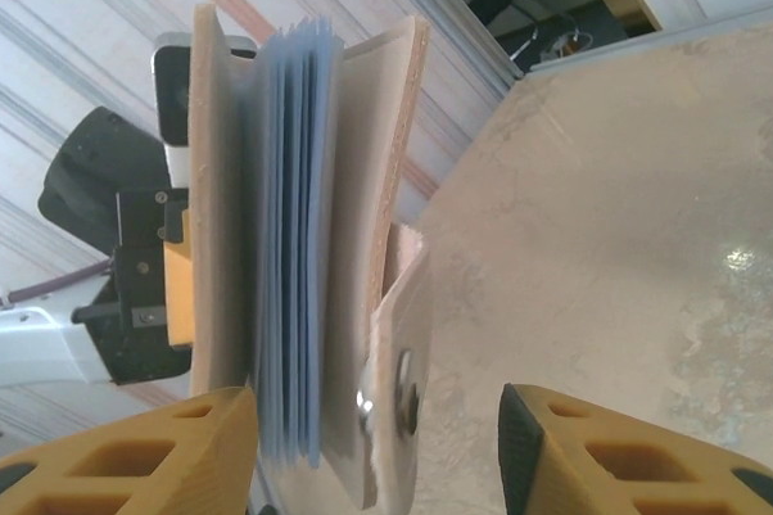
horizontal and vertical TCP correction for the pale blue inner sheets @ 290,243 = 1 inch left / 1 inch up
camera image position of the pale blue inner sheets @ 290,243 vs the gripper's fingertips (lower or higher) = higher
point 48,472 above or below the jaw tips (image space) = below
